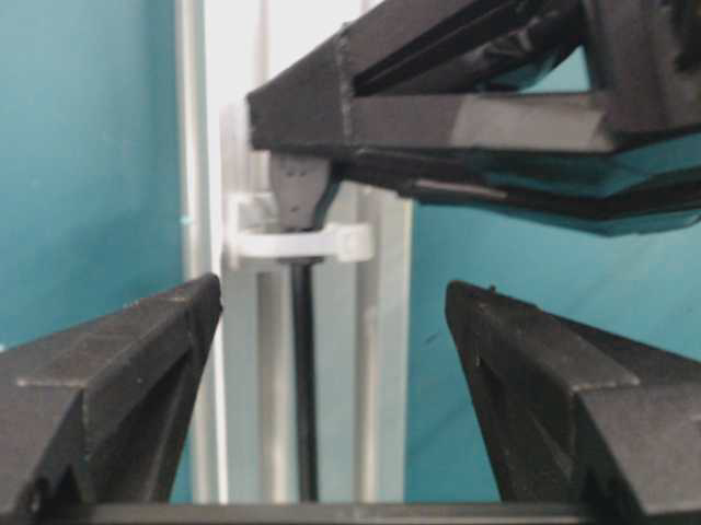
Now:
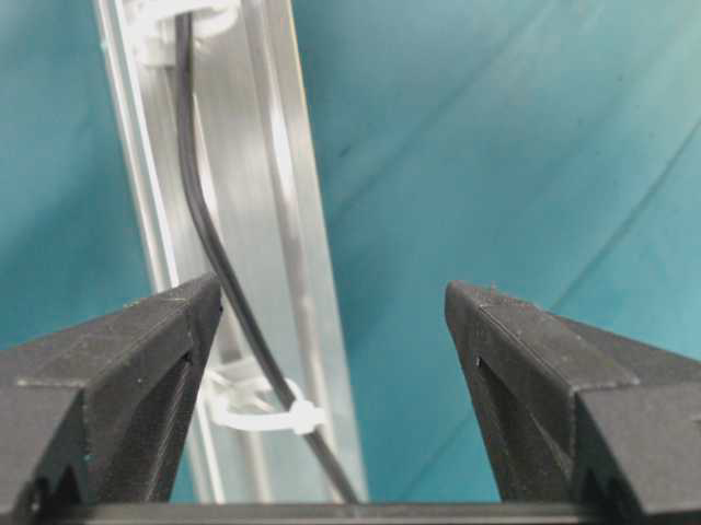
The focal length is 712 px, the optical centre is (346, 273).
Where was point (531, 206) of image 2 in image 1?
hidden
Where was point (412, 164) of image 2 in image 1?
hidden
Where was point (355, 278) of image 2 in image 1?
[418, 480]
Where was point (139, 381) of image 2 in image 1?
on the gripper
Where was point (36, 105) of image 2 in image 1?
[95, 277]
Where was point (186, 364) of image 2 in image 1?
on the gripper
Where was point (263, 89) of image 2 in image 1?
[365, 290]
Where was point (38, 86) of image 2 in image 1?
[102, 256]
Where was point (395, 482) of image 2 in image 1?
out of view
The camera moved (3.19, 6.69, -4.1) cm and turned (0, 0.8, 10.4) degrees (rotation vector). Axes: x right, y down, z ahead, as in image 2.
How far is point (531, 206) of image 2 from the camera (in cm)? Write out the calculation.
Same point in image 1: hidden, so can't triangulate
Depth by eye ≈ 34.5 cm
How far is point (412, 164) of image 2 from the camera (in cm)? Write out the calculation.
Same point in image 1: hidden, so can't triangulate
Depth by eye ≈ 30.6 cm
